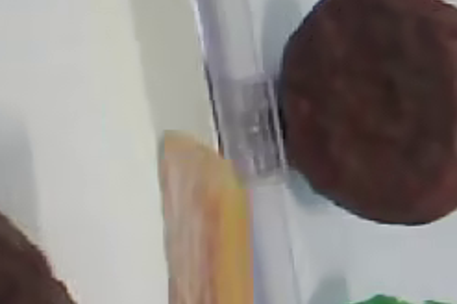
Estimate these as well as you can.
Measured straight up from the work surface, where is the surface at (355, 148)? Around 42 mm
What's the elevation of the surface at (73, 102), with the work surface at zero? Around 0 mm
